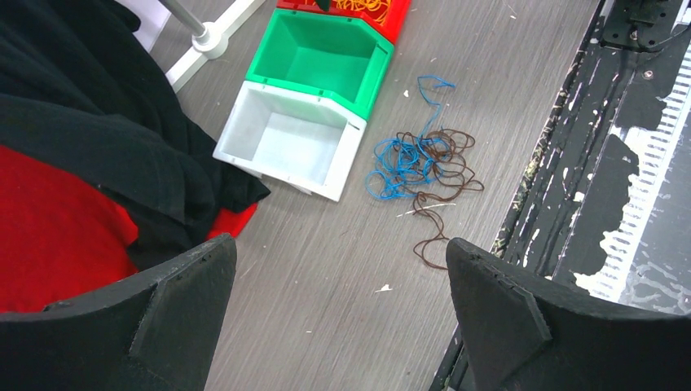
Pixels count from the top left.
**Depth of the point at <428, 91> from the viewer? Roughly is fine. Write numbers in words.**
Five hundred eight millimetres

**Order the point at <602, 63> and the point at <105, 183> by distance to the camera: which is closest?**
The point at <105, 183>

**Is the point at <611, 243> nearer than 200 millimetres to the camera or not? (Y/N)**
N

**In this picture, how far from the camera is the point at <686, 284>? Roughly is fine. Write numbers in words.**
Three hundred seventy-eight millimetres

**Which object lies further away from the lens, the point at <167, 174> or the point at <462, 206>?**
The point at <462, 206>

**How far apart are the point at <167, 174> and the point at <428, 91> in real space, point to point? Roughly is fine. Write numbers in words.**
Three hundred seventy-three millimetres

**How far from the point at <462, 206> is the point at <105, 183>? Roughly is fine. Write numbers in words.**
Three hundred eighty-nine millimetres

